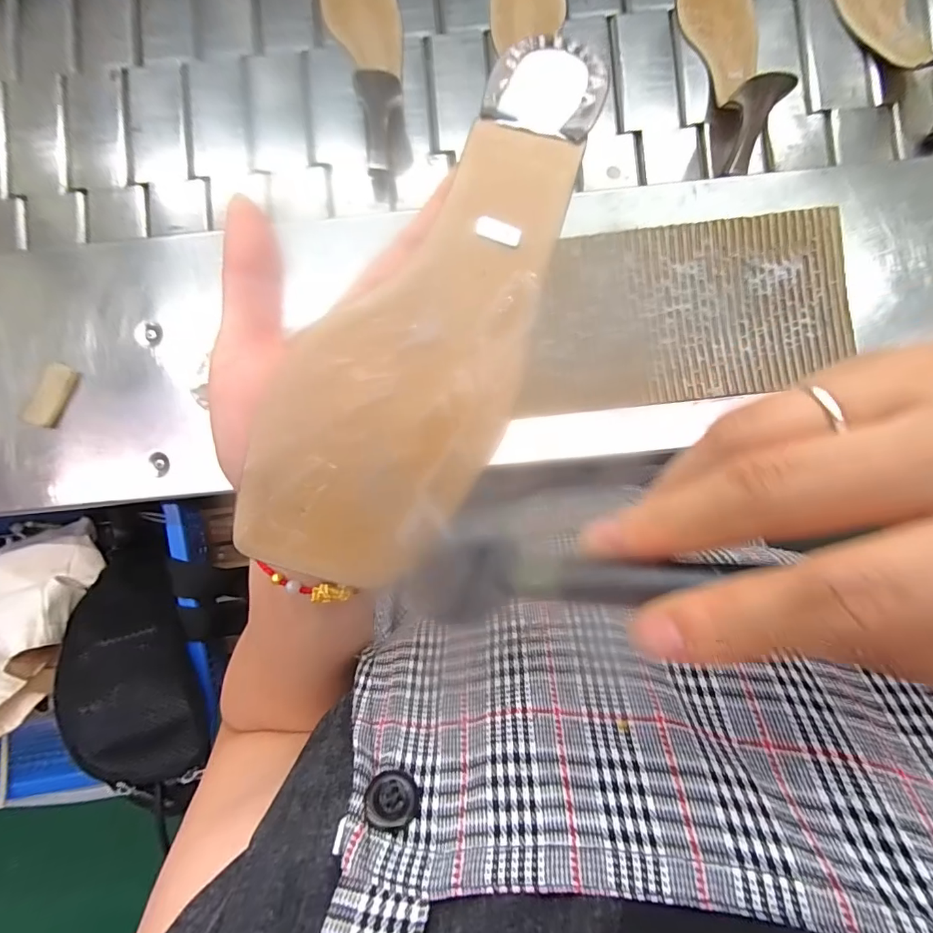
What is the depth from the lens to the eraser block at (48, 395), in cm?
41.0
